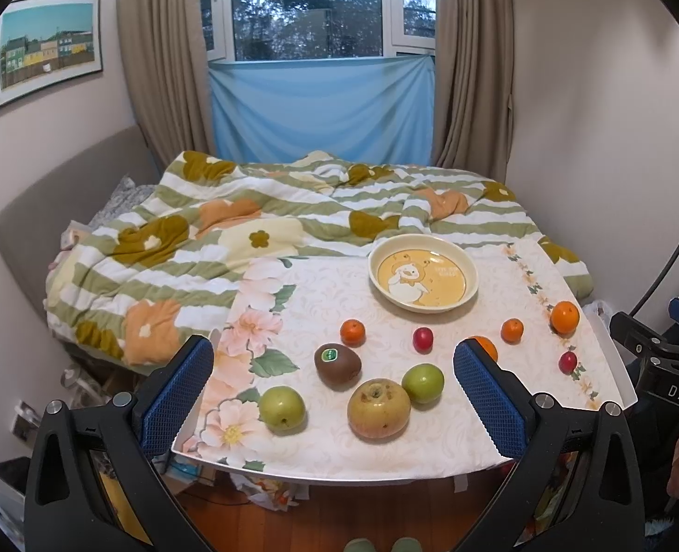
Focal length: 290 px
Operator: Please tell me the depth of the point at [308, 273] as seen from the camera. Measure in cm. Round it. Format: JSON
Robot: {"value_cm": 53}
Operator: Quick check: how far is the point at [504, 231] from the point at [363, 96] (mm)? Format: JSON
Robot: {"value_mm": 1068}
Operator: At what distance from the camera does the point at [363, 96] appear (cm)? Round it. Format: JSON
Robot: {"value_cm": 138}
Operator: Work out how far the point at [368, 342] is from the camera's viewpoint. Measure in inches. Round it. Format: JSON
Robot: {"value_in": 16}
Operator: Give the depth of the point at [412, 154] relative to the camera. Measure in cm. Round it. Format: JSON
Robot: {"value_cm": 161}
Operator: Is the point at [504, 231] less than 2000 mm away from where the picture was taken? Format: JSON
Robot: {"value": true}
